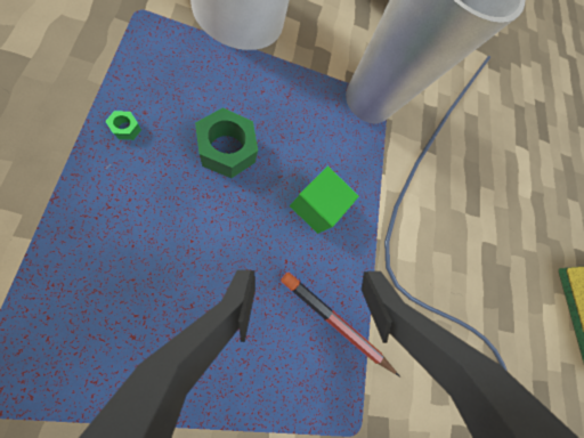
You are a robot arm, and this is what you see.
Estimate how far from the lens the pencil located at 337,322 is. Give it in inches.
6.7 inches
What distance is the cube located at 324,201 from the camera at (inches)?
6.4 inches
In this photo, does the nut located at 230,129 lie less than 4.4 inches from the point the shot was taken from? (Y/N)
N
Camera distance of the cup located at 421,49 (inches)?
5.8 inches
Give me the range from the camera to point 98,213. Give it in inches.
6.2 inches
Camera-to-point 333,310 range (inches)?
6.9 inches
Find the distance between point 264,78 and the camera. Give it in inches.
8.2 inches
